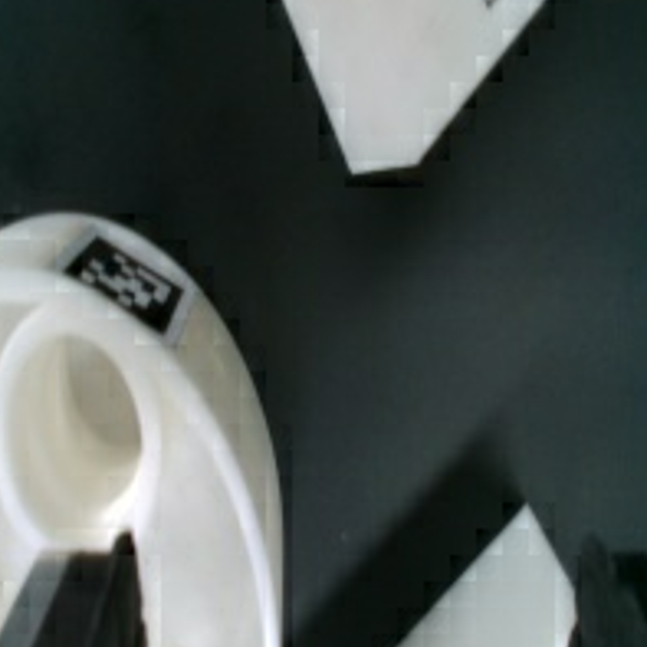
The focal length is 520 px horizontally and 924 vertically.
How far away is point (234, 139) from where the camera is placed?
0.123 meters

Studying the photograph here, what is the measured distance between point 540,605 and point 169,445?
92 millimetres

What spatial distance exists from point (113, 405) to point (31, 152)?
38mm

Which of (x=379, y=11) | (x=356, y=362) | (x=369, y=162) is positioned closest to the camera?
(x=379, y=11)

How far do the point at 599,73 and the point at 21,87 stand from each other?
0.449 ft

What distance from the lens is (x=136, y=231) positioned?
125 mm

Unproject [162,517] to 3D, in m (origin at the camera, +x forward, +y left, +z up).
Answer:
(0.130, 0.040, -0.027)

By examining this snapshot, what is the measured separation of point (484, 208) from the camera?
131 millimetres

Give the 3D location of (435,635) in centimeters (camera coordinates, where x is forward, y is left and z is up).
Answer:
(14.1, -3.0, -4.8)

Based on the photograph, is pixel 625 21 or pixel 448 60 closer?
pixel 448 60

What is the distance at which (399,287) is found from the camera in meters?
0.132

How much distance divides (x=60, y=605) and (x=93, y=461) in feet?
0.205

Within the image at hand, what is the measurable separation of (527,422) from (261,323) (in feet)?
0.239

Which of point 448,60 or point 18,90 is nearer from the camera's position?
point 448,60

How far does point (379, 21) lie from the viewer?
0.293ft

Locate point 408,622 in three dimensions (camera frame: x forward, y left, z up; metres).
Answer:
(0.147, -0.024, -0.047)

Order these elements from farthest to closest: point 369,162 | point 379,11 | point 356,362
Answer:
point 356,362 > point 369,162 > point 379,11

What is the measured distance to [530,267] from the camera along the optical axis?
0.134 m

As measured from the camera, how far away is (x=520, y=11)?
0.299 ft

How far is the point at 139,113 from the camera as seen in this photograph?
0.397 feet

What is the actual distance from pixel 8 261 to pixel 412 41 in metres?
0.081

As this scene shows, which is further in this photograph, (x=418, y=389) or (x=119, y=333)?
(x=418, y=389)

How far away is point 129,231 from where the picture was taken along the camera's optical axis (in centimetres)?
12.5
